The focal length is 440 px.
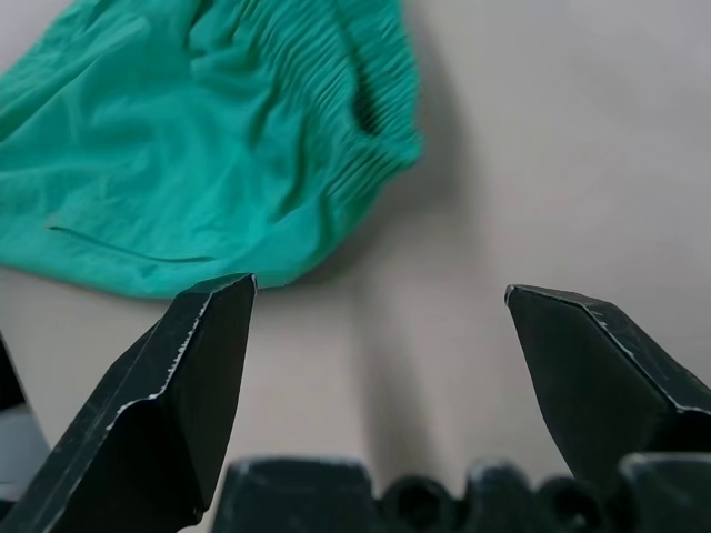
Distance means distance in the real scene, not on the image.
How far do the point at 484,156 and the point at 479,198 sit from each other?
0.02 m

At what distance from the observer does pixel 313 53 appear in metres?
0.17

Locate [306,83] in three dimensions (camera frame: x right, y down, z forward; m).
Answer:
(-0.019, -0.071, 0.176)

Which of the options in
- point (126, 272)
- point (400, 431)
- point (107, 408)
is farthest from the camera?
point (126, 272)

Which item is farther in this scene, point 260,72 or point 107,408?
point 260,72

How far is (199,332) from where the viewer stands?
64 mm

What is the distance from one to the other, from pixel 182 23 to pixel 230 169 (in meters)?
0.10

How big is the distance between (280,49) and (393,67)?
0.192ft

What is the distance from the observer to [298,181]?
0.573 feet

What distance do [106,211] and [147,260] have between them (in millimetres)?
40

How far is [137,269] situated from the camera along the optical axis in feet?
0.64

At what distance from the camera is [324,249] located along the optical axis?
0.15 metres

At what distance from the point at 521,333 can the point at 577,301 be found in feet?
0.08

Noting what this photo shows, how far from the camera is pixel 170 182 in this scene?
0.20 metres

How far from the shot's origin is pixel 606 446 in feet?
0.22

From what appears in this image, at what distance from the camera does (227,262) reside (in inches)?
6.75

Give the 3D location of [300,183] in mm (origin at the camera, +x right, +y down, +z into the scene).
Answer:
(-21, -31, 174)

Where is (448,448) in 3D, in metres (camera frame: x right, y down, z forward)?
(0.028, 0.056, 0.133)

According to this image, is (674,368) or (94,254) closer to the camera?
(674,368)

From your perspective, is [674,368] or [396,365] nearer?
[674,368]

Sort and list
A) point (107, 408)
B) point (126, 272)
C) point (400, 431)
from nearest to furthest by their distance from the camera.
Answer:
point (107, 408), point (400, 431), point (126, 272)

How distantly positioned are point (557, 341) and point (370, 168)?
0.08 m

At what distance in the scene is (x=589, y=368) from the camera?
0.230ft
